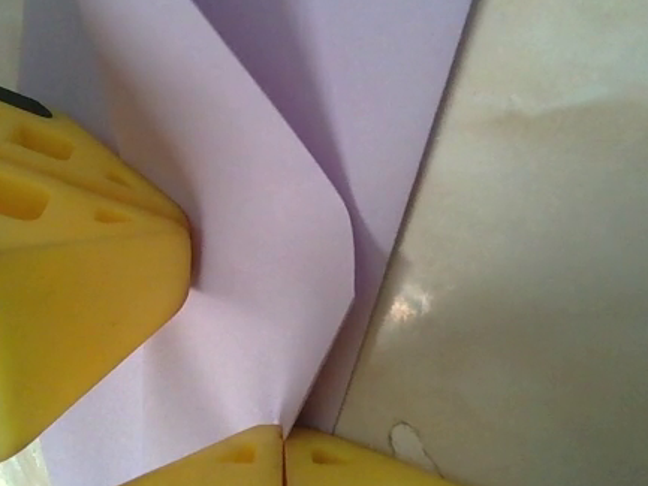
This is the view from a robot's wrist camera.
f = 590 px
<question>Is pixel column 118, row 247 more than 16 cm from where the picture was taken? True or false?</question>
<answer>False.</answer>
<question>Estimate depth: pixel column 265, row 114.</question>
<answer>Approximately 8 cm.</answer>
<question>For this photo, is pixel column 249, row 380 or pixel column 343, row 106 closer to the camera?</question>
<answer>Pixel column 343, row 106.</answer>
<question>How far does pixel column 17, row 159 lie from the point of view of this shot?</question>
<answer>Approximately 9 cm.</answer>
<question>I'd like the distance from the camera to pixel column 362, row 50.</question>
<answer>Approximately 7 cm.</answer>
